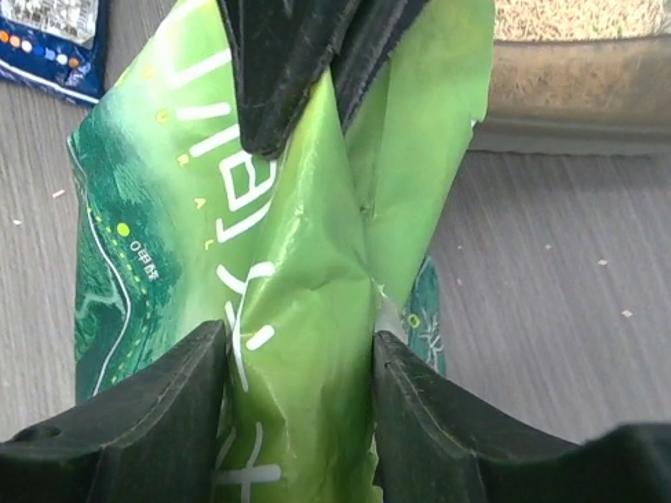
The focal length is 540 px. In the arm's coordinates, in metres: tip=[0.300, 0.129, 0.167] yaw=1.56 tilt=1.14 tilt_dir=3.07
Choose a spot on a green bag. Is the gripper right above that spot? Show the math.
Green bag: pixel (292, 248)
Spot straight below the gripper: (295, 340)
Offset right in the image ≈ -0.004 m
Offset up in the image ≈ 0.017 m
Image right, in the arm's axes = (cos(yaw), sin(yaw)) = (cos(1.56), sin(1.56)) = (0.011, 1.000)
Image up, in the arm's axes = (-sin(yaw), cos(yaw)) = (-1.000, 0.011)
Move = offset right × image right + offset up × image up = -0.004 × (0.011, 1.000) + 0.017 × (-1.000, 0.011) = (-0.017, -0.004) m
Target = tip + move = (0.300, 0.129) + (-0.017, -0.004) = (0.283, 0.125) m
Distance to move = √((-0.017)² + (-0.004)²) = 0.017 m
Lined up (within 0.02 m)? 0.017 < 0.02, so yes
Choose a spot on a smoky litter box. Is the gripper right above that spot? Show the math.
Smoky litter box: pixel (586, 62)
Spot straight below the gripper: (295, 340)
Offset right in the image ≈ 0.145 m
Offset up in the image ≈ 0.146 m
Image right, in the arm's axes = (cos(yaw), sin(yaw)) = (cos(1.56), sin(1.56)) = (0.011, 1.000)
Image up, in the arm's axes = (-sin(yaw), cos(yaw)) = (-1.000, 0.011)
Move = offset right × image right + offset up × image up = 0.145 × (0.011, 1.000) + 0.146 × (-1.000, 0.011) = (-0.144, 0.147) m
Target = tip + move = (0.300, 0.129) + (-0.144, 0.147) = (0.156, 0.276) m
Distance to move = √((-0.144)² + 0.147²) = 0.206 m
Lined up (within 0.02 m)? 0.206 ≥ 0.02, so no
